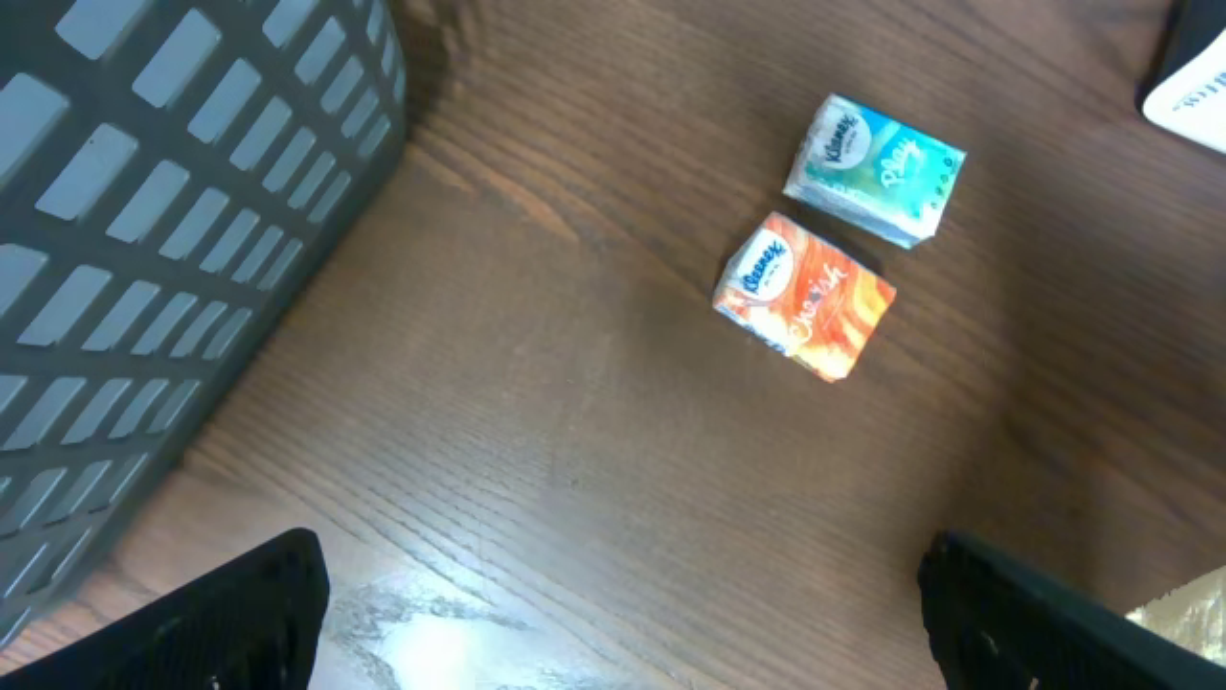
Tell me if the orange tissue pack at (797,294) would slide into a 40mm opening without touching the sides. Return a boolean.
False
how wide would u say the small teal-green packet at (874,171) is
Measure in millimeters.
53
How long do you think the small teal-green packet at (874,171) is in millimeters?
75
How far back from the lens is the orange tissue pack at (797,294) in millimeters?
298
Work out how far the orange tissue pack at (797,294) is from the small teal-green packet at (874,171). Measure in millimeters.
74
